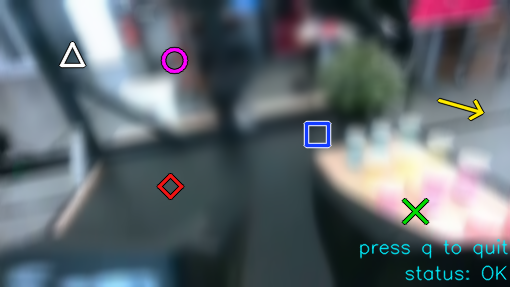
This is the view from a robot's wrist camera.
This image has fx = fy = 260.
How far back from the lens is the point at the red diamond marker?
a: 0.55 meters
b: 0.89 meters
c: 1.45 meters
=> a: 0.55 meters
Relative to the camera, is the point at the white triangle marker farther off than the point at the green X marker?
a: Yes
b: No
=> a: Yes
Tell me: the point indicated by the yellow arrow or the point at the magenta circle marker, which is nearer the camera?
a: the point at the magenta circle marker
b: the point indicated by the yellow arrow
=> b: the point indicated by the yellow arrow
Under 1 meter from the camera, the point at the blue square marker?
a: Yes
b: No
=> a: Yes
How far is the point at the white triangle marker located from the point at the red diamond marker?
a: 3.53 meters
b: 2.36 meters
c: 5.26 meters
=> c: 5.26 meters
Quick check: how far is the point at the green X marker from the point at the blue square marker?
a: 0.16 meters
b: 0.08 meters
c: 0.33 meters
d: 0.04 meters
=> c: 0.33 meters
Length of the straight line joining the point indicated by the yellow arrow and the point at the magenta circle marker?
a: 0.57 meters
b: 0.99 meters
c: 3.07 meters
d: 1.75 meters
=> c: 3.07 meters
